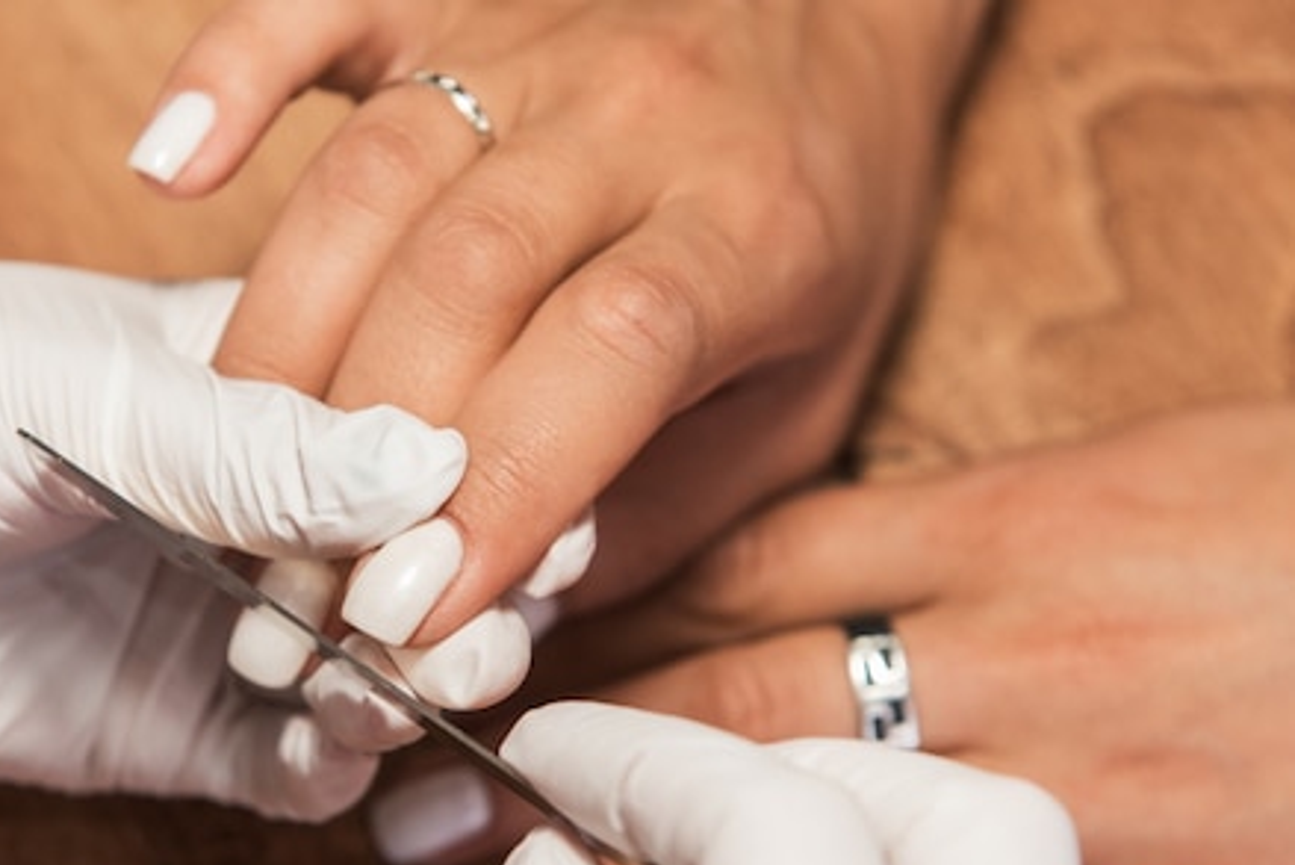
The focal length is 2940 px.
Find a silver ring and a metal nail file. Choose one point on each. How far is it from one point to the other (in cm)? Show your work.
Silver ring: pixel (880, 683), depth ≈ 38.6 cm
Metal nail file: pixel (331, 648), depth ≈ 32.3 cm
Gap in the image plane ≈ 7.1 cm
Depth gap = 38.6 - 32.3 = 6.3 cm
Distance = sqrt(gap in the image plane^2 + depth gap^2) = sqrt(7.1^2 + 6.3^2) = 9.5 cm
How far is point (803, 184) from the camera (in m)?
0.372
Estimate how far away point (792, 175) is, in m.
0.371
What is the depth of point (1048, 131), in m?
0.429
